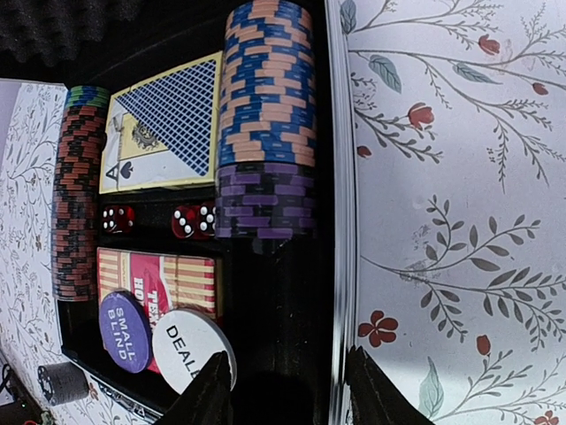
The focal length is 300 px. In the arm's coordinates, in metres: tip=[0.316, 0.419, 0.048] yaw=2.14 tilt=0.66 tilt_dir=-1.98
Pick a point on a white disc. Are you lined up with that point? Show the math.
White disc: pixel (187, 338)
Spot straight below the gripper: (315, 338)
Gap right in the image ≈ -0.052 m
Gap up in the image ≈ -0.001 m
Image right, in the arm's axes = (cos(yaw), sin(yaw)) = (cos(2.14), sin(2.14)) = (-0.539, 0.842)
Image up, in the arm's axes = (-sin(yaw), cos(yaw)) = (-0.842, -0.539)
Move = gap right · image right + gap up · image up = -0.052 · (-0.539, 0.842) + (-0.001) · (-0.842, -0.539) = (0.029, -0.043) m
Goal = tip + move = (0.316, 0.419) + (0.029, -0.043) = (0.345, 0.376) m
Length of the move = √(0.029² + (-0.043)²) = 0.052 m
Lined up (within 0.02 m)? 0.052 ≥ 0.02, so no
